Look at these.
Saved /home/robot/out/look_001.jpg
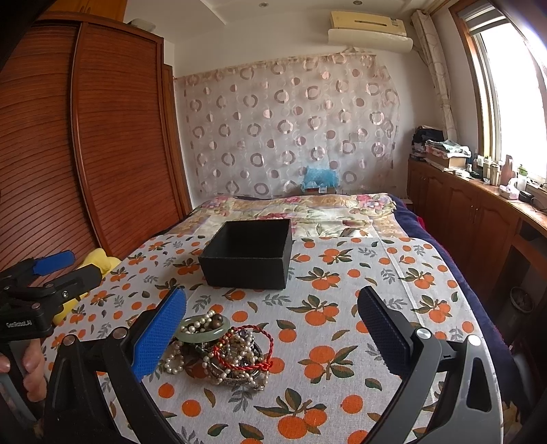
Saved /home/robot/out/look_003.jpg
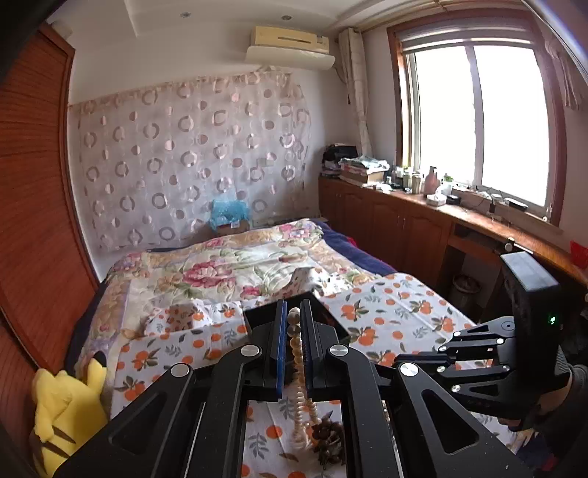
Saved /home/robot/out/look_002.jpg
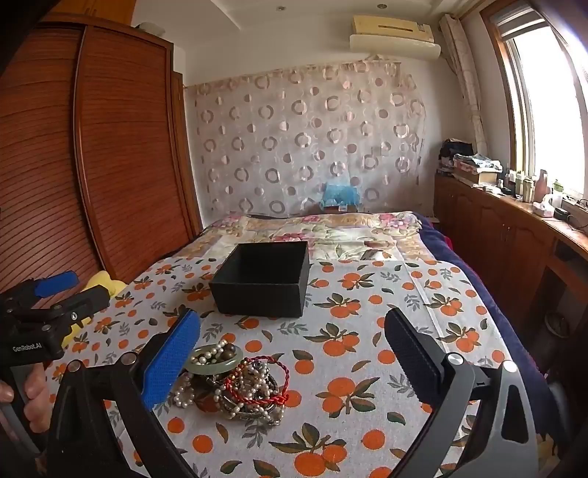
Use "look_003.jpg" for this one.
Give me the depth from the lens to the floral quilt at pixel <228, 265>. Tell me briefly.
Around 119.3 centimeters.
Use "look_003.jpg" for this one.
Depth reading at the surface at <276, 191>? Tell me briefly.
The depth is 218.1 centimeters.
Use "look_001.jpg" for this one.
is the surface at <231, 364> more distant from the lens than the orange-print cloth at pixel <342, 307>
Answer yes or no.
No
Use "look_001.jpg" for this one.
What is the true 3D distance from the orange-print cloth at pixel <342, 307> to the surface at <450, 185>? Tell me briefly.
Roughly 157.4 centimeters.
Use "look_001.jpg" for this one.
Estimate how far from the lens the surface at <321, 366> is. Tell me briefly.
About 18.2 centimeters from the camera.
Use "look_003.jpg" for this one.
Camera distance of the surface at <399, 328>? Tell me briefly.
I'd estimate 37.5 centimeters.
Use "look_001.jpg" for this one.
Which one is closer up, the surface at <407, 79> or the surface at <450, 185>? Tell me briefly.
That's the surface at <450, 185>.
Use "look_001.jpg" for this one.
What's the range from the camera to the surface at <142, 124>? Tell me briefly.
The depth is 96.2 centimeters.
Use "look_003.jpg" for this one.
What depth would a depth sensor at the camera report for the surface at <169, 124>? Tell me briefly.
150.7 centimeters from the camera.
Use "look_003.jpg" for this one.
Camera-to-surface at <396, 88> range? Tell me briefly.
Somewhere near 149.7 centimeters.
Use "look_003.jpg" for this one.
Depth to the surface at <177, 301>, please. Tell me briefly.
About 89.0 centimeters.
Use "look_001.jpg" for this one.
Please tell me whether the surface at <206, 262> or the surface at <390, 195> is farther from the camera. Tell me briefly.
The surface at <390, 195> is the more distant one.
